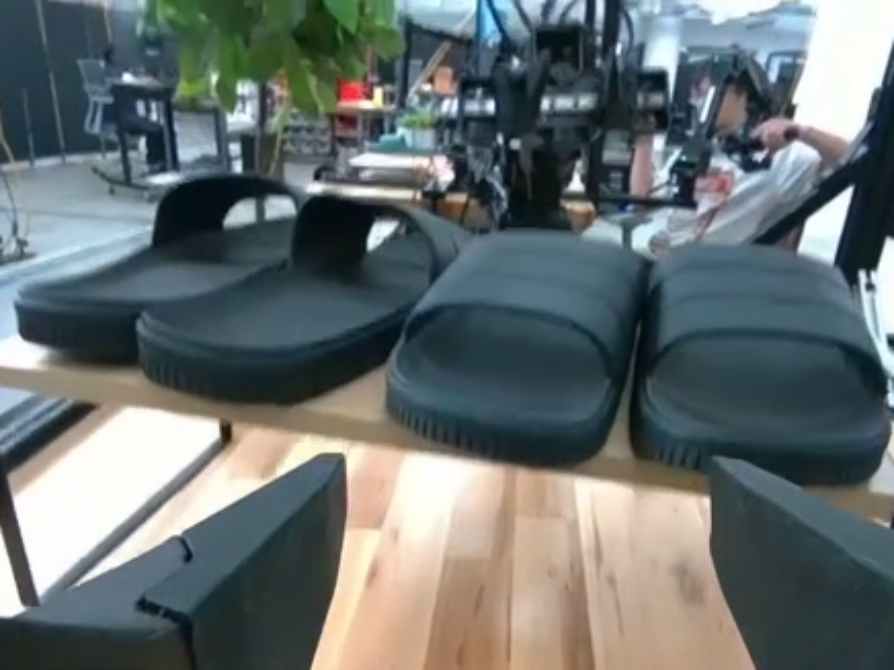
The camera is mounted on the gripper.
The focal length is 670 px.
Measured across, the black slide at (507, 367) comes to 92 millimeters.
Going straight from the black slide at (507, 367) to the strap at (197, 203) covers 269 millimeters.
Between the strap at (197, 203) and the black slide at (507, 367), the more distant from the lens is the strap.
